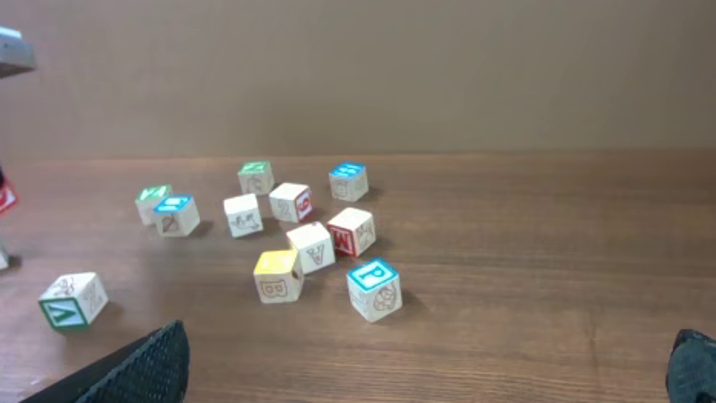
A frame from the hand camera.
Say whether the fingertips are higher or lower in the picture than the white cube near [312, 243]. Lower
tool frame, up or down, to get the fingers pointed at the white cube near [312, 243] Down
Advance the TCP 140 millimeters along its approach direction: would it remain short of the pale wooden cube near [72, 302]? Yep
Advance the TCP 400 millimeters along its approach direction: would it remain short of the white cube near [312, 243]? Nope
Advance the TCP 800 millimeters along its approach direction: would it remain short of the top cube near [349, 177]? Nope
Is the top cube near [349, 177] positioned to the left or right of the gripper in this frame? left
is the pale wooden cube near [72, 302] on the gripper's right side Nope
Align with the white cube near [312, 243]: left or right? left
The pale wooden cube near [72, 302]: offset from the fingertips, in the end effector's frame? 273 millimeters left, then 176 millimeters down, then 227 millimeters forward
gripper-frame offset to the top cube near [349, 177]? 87 millimeters left, then 155 millimeters down, then 406 millimeters forward
